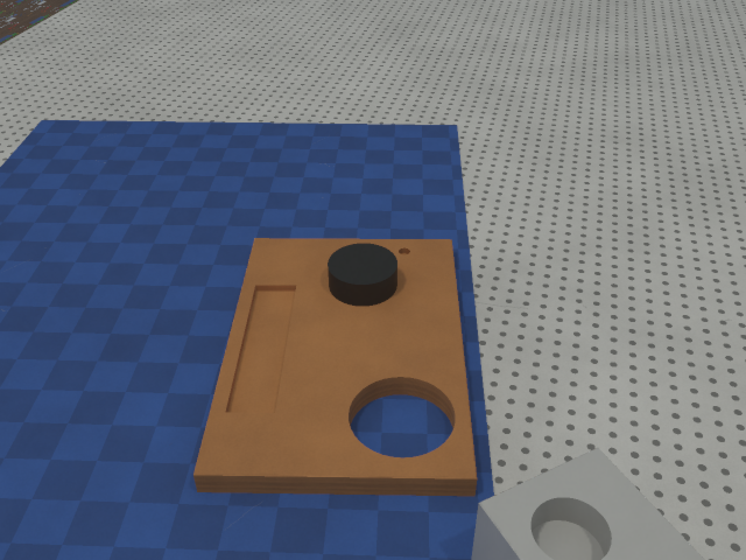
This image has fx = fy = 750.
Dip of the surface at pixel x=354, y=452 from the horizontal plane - 0 degrees
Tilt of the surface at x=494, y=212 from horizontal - 0 degrees
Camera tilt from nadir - 52 degrees
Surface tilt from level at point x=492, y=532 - 89 degrees
